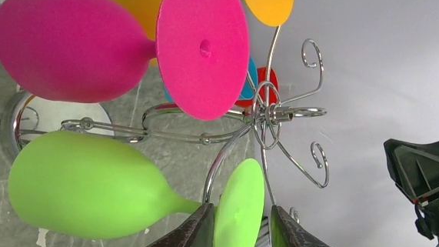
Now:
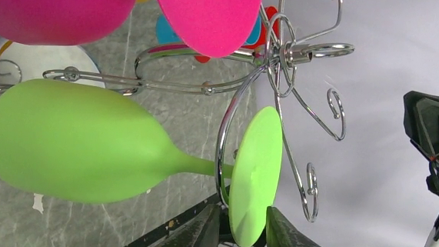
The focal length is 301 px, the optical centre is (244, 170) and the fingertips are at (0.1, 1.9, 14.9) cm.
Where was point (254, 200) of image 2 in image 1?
[238, 237]
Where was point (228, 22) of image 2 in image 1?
[217, 92]
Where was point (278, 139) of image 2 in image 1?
[259, 186]
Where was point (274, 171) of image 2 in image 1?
[257, 213]
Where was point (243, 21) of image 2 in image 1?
[230, 91]
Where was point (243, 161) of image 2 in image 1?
[227, 203]
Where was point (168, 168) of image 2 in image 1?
[165, 209]
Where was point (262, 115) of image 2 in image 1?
[245, 164]
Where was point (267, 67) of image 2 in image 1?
[253, 125]
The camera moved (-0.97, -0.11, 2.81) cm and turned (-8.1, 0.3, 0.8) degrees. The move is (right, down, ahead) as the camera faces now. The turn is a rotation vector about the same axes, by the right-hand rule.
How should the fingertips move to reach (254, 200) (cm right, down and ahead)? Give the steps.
Same point in image 1: (238, 237)
Lens distortion: small
Without the rotation = (238, 237) rotated by (8.1, -0.3, -0.8) degrees = (237, 194)
Parallax in x = 237 - 254 = -17 px
Pixels from centre = 237 - 244 = -7 px
Depth = (focal length * move right - pixels from centre * move ahead) / parallax = (301 * (-0.97) - (-7) * 2.81) / (-17) = (-291.97 - (-19.67)) / (-17) = -272.3 / (-17) = 16.0 cm
Right of the camera = (x - centre x) * depth / focal length = (254 - 244) * 16.0 / 301 = 0.5 cm
Down from the camera = (y - centre y) * depth / focal length = (200 - 170) * 16.0 / 301 = 1.6 cm
Offset = (right, down, depth) - fingertips = (0.5, 1.6, 16.0) - (0.1, 1.9, 14.9) = (0.4, -0.3, 1.1) cm
Would the fingertips close on that exact spot? maybe
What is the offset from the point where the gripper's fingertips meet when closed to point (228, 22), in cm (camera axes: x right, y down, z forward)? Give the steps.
Same point in image 1: (217, 92)
Lens distortion: small
Without the rotation = (217, 92) rotated by (8.1, -0.3, -0.8) degrees = (213, 45)
Parallax in y = 45 - 22 = 23 px
Pixels from centre = 45 - 170 = -125 px
Depth = (focal length * move down - pixels from centre * move ahead) / parallax = (301 * (-0.11) - (-125) * 2.81) / 23 = (-33.11 - (-351.25)) / 23 = 318.14 / 23 = 13.8 cm
Right of the camera = (x - centre x) * depth / focal length = (228 - 244) * 13.8 / 301 = -0.7 cm
Down from the camera = (y - centre y) * depth / focal length = (22 - 170) * 13.8 / 301 = -6.8 cm
Offset = (right, down, depth) - fingertips = (-0.7, -6.8, 13.8) - (0.1, 1.9, 14.9) = (-0.8, -8.7, -1.1) cm
Would the fingertips close on that exact spot? no
